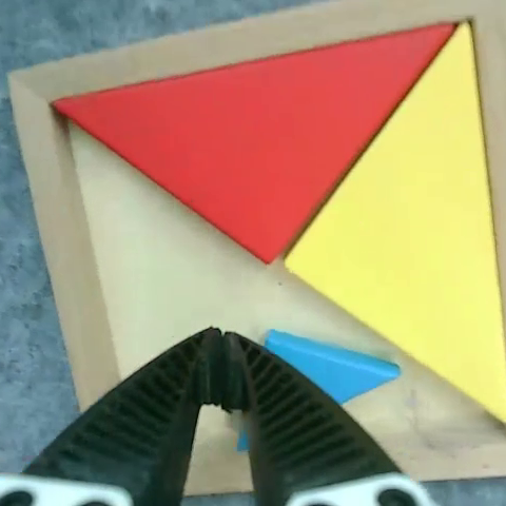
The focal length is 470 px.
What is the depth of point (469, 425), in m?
0.122
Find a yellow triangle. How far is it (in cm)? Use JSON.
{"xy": [396, 248], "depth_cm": 11.3}
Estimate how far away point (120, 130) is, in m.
0.119
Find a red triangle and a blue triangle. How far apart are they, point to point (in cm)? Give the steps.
Red triangle: at (252, 141), depth ~ 11.4 cm
Blue triangle: at (345, 373), depth ~ 12.2 cm
Difference in the image plane ~ 6.2 cm
Depth difference = 12.2 - 11.4 = 0.8 cm
Distance = sqrt(difference in the image plane**2 + depth difference**2) = sqrt(6.2**2 + 0.8**2) = 6.3 cm
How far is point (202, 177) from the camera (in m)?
0.117
